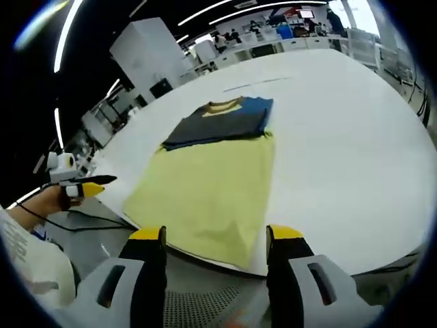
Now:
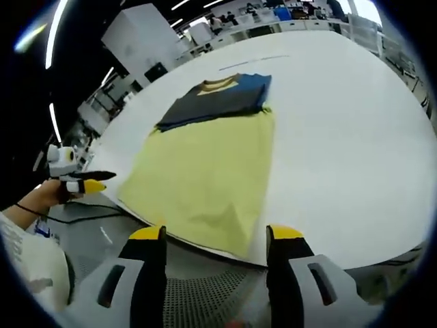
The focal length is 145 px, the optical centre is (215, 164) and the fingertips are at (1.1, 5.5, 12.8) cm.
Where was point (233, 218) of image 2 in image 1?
[236, 233]
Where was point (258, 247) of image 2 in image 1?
[258, 258]
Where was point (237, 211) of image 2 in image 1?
[240, 227]
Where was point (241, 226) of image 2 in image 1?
[243, 241]
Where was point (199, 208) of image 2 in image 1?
[203, 224]
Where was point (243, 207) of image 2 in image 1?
[245, 223]
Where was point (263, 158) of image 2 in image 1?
[264, 180]
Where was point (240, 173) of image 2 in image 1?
[242, 193]
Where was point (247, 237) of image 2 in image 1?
[249, 250]
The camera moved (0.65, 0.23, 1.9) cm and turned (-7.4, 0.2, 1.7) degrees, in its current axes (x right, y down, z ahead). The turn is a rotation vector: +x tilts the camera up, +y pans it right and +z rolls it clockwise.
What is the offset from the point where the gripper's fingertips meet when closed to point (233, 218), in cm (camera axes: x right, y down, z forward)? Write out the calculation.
Match in image 1: (236, 233)
Lens distortion: small
Without the rotation = (236, 233) rotated by (7.4, -0.2, -1.7) degrees = (236, 211)
Disparity in y = 211 - 218 = -7 px, too small to triangulate
Depth ≈ 16.3 cm
Right of the camera ≈ 2.2 cm
Down from the camera ≈ 6.4 cm
Offset = (right, down, depth) - fingertips = (2.2, 6.4, 16.3) - (1.1, 5.5, 12.8) = (1.1, 0.9, 3.5) cm
Would closing now pinch that exact spot? no
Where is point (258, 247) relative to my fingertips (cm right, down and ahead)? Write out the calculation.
Match in image 1: (258, 258)
Lens distortion: too large to triangulate
Depth ≈ 13.5 cm
Right of the camera ≈ 4.7 cm
Down from the camera ≈ 9.0 cm
Offset = (right, down, depth) - fingertips = (4.7, 9.0, 13.5) - (1.1, 5.5, 12.8) = (3.6, 3.5, 0.7) cm
Would closing now pinch that exact spot? no
